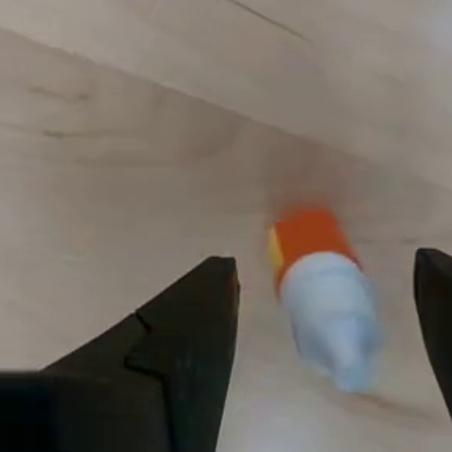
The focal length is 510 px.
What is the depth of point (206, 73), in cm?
10.8
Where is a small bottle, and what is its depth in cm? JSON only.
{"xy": [322, 294], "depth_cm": 9.1}
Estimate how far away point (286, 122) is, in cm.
11.2
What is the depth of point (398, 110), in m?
0.113
